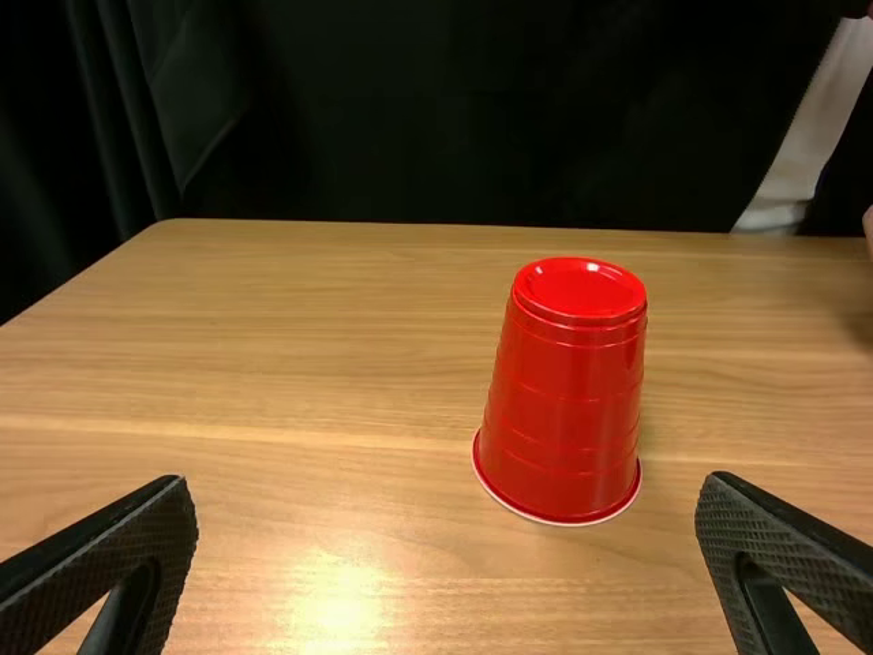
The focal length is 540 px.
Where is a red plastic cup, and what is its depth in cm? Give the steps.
Position in the image: (555, 460)
Endpoints: (555, 523), (564, 258)
Size in the image = √((564 - 555)² + (523 - 258)²) = 265 px
Physical size ≈ 13.4 cm
Depth = focal length × physical size / size in the image = 540 × 13.4 / 265 = 27.3 cm
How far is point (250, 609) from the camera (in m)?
0.234
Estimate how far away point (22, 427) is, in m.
0.333
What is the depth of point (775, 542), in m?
0.066
